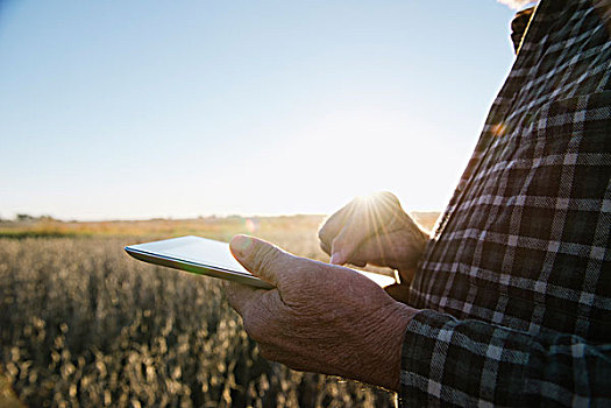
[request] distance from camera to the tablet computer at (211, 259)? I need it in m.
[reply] 0.351 m
